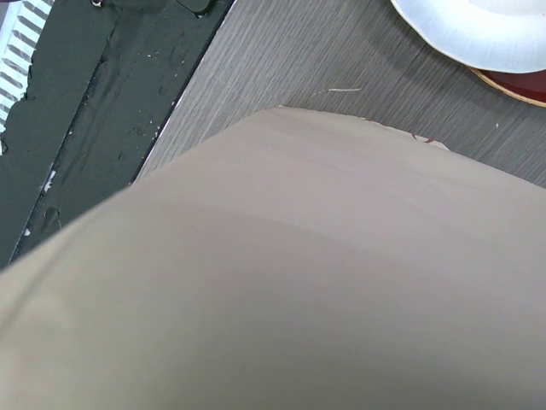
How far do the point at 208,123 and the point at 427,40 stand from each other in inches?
6.34

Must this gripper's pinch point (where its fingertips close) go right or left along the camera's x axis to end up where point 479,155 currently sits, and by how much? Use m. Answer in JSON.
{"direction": "right", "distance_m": 0.169}

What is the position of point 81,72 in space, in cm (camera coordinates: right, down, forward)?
(-14.4, -9.9, 24.6)

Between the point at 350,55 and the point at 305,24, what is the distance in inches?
1.54

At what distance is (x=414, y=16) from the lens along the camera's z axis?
0.20 metres

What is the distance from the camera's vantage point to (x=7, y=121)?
26.0 cm

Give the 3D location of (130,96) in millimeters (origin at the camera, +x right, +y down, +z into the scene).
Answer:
(-110, -82, 254)

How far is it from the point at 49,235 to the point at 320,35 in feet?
0.93

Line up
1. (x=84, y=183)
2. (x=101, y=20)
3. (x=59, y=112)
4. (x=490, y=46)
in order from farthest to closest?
(x=84, y=183) → (x=59, y=112) → (x=101, y=20) → (x=490, y=46)

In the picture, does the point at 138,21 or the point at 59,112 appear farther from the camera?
the point at 59,112

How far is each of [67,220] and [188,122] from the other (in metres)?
0.14

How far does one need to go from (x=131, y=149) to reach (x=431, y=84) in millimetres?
239

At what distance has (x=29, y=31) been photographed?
238mm

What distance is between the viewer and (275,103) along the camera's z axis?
0.26m

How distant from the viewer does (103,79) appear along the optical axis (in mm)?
249

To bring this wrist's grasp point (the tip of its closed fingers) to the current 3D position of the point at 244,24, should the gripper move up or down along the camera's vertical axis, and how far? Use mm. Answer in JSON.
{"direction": "up", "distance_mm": 147}

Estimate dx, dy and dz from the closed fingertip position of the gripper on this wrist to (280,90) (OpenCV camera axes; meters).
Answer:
(0.007, -0.104, 0.103)

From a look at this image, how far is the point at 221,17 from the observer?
0.23 metres

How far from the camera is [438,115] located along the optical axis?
0.846 feet

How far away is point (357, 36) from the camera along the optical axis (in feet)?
0.78

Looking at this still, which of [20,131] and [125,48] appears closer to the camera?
[125,48]

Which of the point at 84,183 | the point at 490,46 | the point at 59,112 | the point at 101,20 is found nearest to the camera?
the point at 490,46

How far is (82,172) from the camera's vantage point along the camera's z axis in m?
0.28

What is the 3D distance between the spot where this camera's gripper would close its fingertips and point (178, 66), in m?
0.17

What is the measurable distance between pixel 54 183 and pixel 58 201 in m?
0.02

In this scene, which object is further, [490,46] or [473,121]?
[473,121]

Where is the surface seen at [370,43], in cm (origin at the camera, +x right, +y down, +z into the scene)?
(7.0, -11.7, 24.0)
